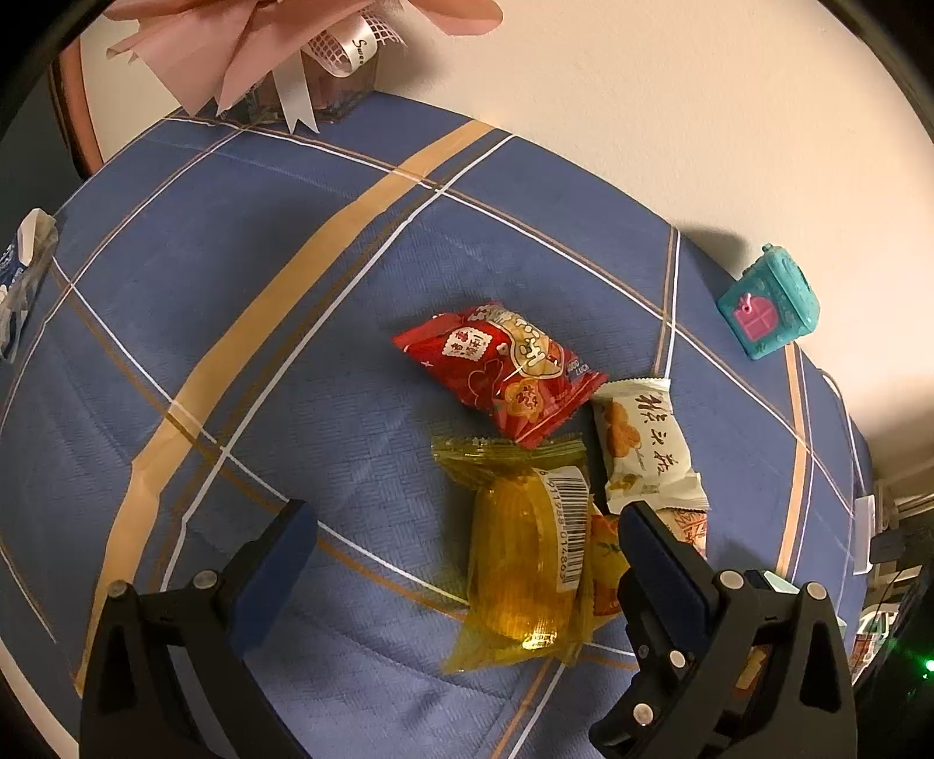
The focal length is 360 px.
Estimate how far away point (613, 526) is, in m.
0.142
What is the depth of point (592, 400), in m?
0.194
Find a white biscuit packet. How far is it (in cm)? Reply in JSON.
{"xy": [645, 450], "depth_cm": 16.7}
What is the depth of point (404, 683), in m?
0.127
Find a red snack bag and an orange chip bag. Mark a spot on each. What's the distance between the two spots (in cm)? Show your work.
Red snack bag: at (502, 374), depth ≈ 15.2 cm
Orange chip bag: at (689, 526), depth ≈ 14.6 cm
Gap in the image plane ≈ 12.1 cm
Depth gap = 15.2 − 14.6 = 0.6 cm
Distance = √(gap in the image plane² + depth gap²) = √(12.1² + 0.6²) = 12.1 cm
